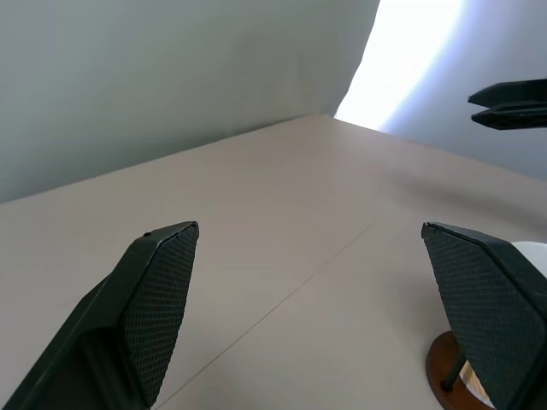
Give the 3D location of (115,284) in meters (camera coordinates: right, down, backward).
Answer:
(-0.031, 0.015, -0.065)

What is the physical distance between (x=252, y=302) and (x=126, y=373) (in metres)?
0.285

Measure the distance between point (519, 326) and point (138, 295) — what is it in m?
0.073

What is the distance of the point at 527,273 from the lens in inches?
2.62

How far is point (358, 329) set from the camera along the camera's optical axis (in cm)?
32.2

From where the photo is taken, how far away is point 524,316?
2.43 inches

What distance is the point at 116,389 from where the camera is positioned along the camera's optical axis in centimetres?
6.1

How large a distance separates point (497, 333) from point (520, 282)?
0.042 ft

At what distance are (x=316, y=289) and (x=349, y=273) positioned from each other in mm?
52

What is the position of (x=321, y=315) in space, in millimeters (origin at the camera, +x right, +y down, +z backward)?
(47, 108, -334)

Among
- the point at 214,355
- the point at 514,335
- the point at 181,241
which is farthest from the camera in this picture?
the point at 214,355

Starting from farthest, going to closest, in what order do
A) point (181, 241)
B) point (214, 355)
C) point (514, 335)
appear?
point (214, 355) → point (181, 241) → point (514, 335)

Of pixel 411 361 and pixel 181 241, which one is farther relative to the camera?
pixel 411 361

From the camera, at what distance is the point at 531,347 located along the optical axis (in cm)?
6.1

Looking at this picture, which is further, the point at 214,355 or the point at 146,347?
the point at 214,355

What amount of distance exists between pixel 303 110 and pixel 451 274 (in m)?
0.866

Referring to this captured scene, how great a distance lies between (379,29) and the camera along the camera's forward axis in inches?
35.21

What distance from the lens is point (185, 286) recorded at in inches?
3.61

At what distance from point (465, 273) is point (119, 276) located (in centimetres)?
7.9

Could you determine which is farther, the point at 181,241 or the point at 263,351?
the point at 263,351

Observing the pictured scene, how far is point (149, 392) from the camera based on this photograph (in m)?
0.068

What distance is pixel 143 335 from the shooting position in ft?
0.216

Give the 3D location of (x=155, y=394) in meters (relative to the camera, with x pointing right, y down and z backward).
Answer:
(-0.026, 0.040, -0.072)
